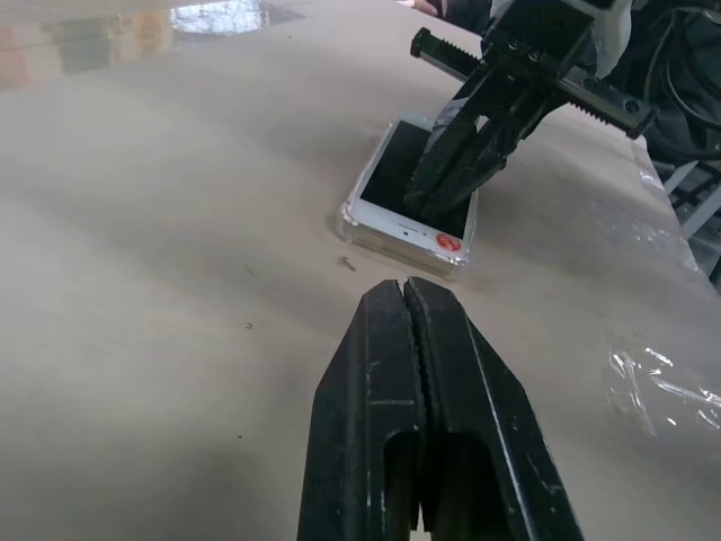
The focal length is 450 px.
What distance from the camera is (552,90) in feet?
0.62

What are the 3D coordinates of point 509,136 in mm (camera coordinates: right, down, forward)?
(63, -57, 186)

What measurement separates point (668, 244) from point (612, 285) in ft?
0.32

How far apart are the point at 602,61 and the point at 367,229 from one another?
129mm

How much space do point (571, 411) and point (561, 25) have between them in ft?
0.50

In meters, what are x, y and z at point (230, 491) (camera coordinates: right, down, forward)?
(-0.029, 0.049, 0.098)

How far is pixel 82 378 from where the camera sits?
0.11 metres

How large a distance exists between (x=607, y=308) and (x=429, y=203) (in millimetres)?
96

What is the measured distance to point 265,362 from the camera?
12.7 cm

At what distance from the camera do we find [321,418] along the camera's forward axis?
0.06m

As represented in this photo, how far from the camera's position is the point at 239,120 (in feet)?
0.76

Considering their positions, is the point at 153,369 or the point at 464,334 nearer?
the point at 464,334

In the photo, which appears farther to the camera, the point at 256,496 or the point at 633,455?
the point at 633,455

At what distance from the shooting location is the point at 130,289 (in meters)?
0.13

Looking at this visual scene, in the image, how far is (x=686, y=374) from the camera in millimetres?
184

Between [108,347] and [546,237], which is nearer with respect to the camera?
[108,347]

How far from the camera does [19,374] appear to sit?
0.10 metres
